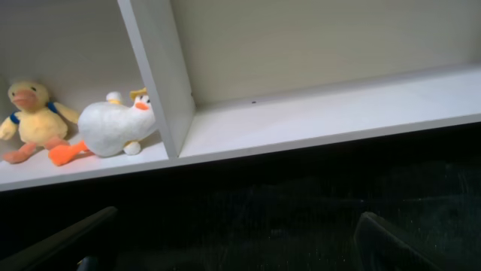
1. The white plush duck located at [116, 125] sits on which side of the fingers, left or right?
Left
2. Tell me the along-axis distance from the gripper's tips to the yellow plush duck located at [37, 120]. (Unit: centimeters)
Approx. 27.5 centimeters
3. To grab the yellow plush duck located at [37, 120], do I steer left or right?
Left
4. Tell me the along-axis distance from the gripper's tips to the white plush duck located at [116, 125]. (Unit: centimeters)
Approx. 21.7 centimeters
